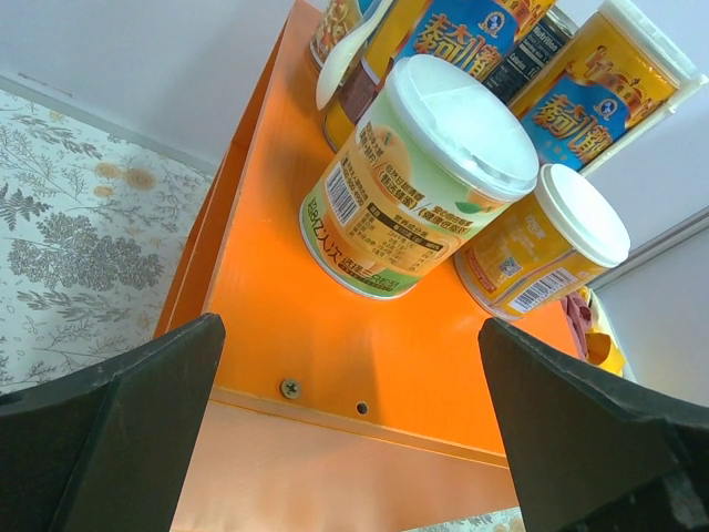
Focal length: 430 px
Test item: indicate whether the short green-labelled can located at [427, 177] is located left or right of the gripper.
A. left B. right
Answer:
B. right
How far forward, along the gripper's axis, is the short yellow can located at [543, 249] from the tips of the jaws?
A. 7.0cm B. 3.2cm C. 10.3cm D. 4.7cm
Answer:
A. 7.0cm
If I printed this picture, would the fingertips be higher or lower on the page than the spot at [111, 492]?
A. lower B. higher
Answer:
B. higher
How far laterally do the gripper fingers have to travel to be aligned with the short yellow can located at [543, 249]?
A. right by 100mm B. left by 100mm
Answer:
A. right by 100mm
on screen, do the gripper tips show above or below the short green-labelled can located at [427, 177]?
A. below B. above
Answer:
A. below
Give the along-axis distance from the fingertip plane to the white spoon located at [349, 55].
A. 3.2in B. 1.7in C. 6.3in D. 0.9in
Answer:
C. 6.3in
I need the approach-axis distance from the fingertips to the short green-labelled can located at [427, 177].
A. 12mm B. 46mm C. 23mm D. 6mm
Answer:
B. 46mm
